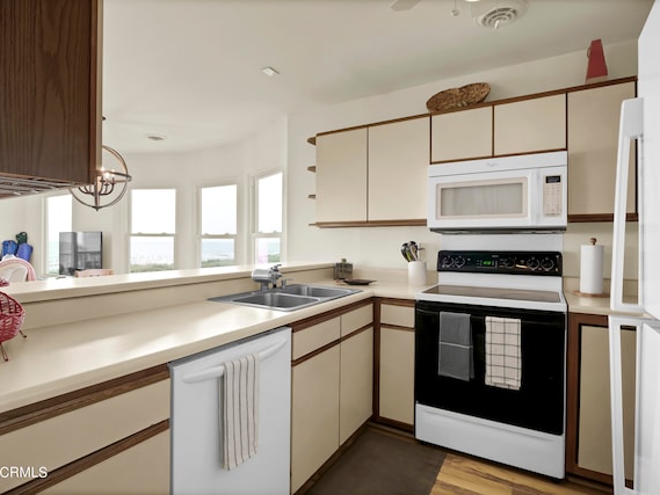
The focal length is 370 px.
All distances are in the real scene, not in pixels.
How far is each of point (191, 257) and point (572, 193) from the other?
500cm

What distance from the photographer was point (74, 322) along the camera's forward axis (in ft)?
4.63

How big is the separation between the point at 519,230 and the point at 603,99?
33.3 inches

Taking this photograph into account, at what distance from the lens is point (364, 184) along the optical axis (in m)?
2.92

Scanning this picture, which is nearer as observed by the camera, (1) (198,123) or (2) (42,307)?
(2) (42,307)

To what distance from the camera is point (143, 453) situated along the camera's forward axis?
102cm

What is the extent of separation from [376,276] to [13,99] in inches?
109

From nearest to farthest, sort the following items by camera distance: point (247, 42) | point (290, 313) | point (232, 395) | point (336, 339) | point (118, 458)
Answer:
point (118, 458)
point (232, 395)
point (290, 313)
point (336, 339)
point (247, 42)

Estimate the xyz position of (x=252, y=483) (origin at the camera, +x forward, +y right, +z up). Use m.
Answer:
(1.40, -0.30, -0.90)

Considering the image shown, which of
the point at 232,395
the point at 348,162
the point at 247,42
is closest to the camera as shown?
the point at 232,395

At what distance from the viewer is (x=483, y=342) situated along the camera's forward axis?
2078 millimetres

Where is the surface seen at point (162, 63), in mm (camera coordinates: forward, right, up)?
(2808, -1294, 1426)

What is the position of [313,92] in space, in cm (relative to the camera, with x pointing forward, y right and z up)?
(329, -15, 139)

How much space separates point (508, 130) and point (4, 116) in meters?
2.50

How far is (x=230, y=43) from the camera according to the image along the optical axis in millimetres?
2508

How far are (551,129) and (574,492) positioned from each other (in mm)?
1983

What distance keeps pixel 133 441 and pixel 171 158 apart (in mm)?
5610

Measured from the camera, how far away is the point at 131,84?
3.18 m

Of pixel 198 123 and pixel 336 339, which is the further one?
pixel 198 123

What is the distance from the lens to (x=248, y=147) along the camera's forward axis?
497 centimetres

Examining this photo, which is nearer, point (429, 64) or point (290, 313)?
point (290, 313)

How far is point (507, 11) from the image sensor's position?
2.07 metres

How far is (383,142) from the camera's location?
283 centimetres
